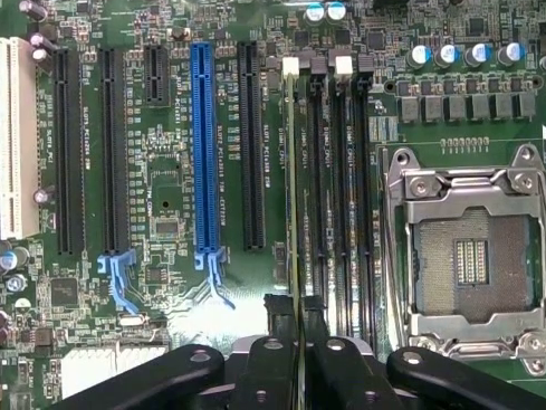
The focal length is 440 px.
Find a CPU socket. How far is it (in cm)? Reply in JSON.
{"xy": [479, 284], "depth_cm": 19.2}
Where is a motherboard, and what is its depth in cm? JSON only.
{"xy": [231, 133], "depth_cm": 19.8}
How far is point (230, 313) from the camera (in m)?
0.196
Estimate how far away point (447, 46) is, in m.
0.190
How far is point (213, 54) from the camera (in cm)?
19.9
